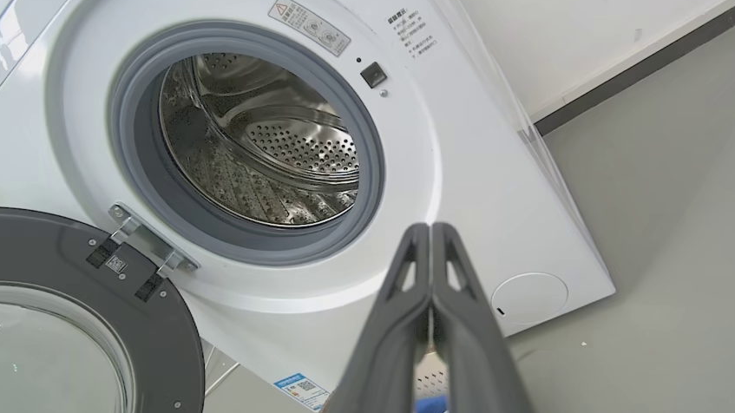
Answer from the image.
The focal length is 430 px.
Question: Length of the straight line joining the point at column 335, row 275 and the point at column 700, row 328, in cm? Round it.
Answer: 51 cm

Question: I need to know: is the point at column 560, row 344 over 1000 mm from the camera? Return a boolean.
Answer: false

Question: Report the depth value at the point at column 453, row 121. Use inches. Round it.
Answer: 18 in

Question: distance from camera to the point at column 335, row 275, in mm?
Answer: 653 mm

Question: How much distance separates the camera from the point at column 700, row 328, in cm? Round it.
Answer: 50 cm

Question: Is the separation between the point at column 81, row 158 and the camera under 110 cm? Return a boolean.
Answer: true

